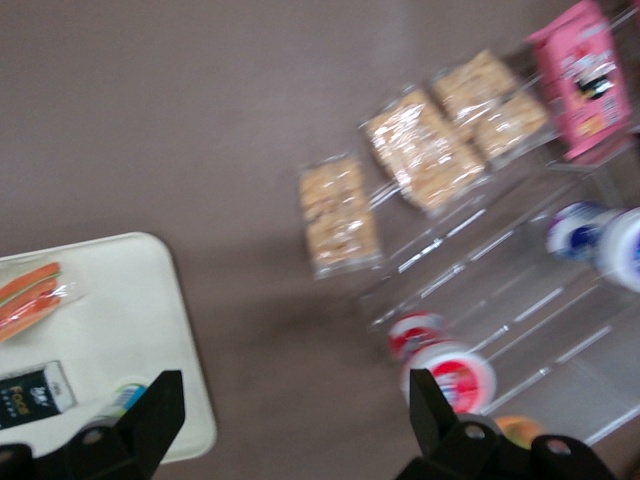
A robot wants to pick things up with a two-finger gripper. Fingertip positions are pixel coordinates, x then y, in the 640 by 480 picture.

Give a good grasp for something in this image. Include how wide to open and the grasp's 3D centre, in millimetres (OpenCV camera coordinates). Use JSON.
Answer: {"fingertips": [[295, 220], [379, 205]], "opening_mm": 84, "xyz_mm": [13, -27, 381]}

